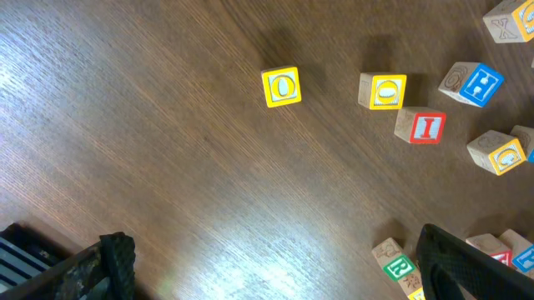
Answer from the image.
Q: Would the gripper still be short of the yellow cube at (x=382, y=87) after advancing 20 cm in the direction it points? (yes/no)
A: no
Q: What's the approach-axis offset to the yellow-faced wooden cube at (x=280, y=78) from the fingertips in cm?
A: 16.3 cm
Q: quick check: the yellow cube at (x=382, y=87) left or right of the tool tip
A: right
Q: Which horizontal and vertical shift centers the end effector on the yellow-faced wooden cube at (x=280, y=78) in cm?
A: right: 1.2 cm / up: 2.6 cm
